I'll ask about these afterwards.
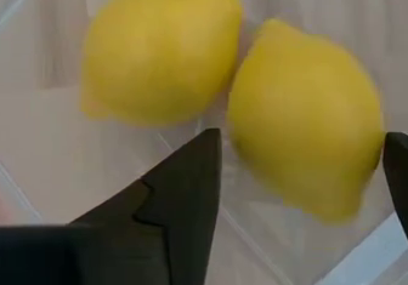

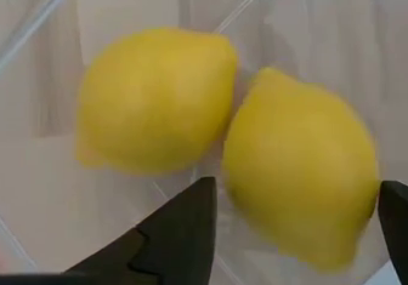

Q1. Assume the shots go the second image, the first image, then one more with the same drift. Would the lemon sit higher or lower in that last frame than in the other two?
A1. Higher.

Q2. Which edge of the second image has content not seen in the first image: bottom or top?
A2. Top.

